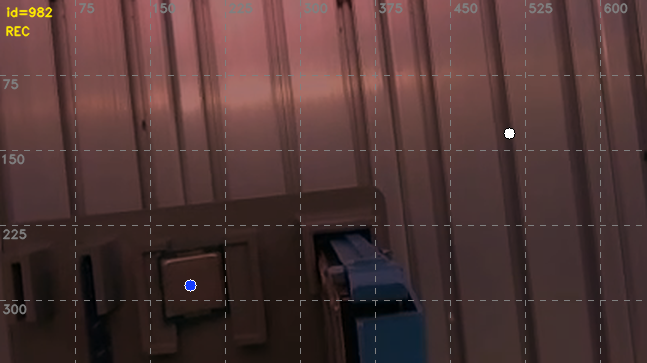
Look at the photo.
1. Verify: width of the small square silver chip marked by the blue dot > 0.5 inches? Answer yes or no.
yes
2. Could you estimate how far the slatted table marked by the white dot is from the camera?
14.0 inches
